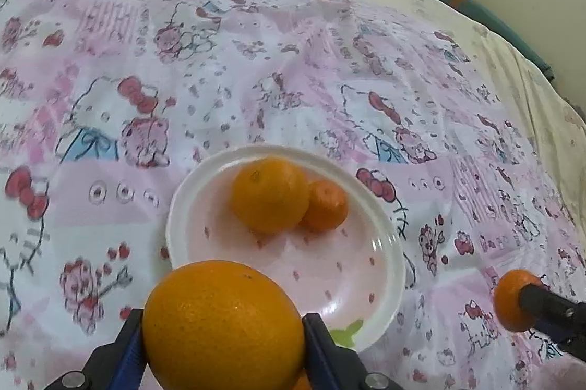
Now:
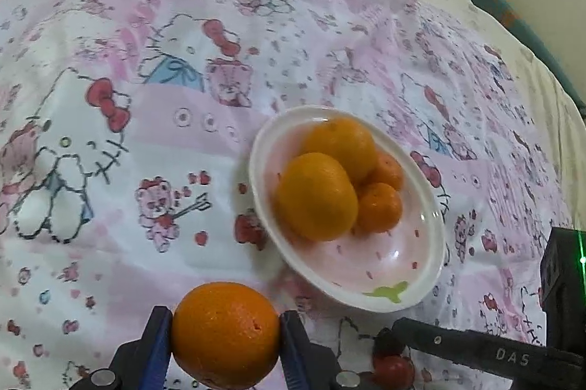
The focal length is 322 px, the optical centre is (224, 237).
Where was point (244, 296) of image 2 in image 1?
moved
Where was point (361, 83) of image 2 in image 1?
[295, 107]
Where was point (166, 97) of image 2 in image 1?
[81, 174]
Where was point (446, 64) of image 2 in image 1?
[393, 63]
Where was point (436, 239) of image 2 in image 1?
[394, 263]
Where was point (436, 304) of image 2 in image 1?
[403, 332]
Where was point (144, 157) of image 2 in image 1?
[64, 241]
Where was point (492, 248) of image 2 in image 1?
[469, 250]
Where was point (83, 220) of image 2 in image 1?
[12, 314]
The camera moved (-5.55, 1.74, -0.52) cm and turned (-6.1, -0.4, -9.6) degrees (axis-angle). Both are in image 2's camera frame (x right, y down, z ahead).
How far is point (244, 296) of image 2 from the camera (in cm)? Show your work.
In image 1: it moved, so can't triangulate
Depth by eye ≈ 10.8 cm
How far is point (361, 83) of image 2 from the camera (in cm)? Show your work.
In image 1: (295, 107)
Lens distortion: too large to triangulate
Depth by eye ≈ 32.8 cm
